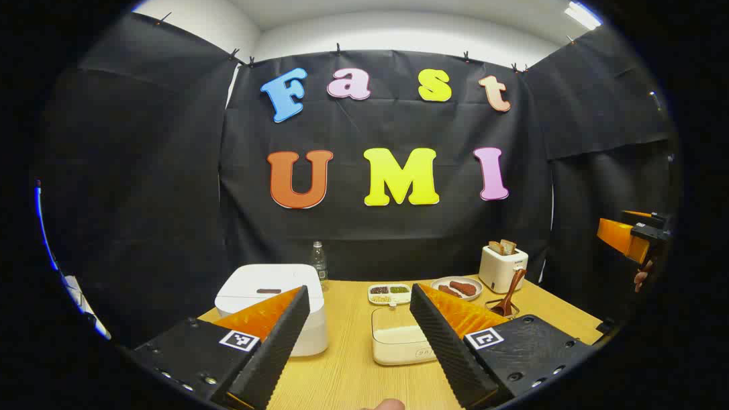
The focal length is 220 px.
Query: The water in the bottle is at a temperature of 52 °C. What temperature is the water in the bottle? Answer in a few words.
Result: 52 °C
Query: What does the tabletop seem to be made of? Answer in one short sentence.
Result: The tabletop seems to be made of light-colored wood.
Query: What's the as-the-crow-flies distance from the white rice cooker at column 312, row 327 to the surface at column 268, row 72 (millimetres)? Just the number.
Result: 1323
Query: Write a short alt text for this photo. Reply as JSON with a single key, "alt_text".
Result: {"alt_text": "Fisheye view of a table with kitchen items in front of a black curtain decorated with colorful letters, with gripper jaws in the foreground."}
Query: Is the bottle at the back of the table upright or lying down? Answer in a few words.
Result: It is upright.
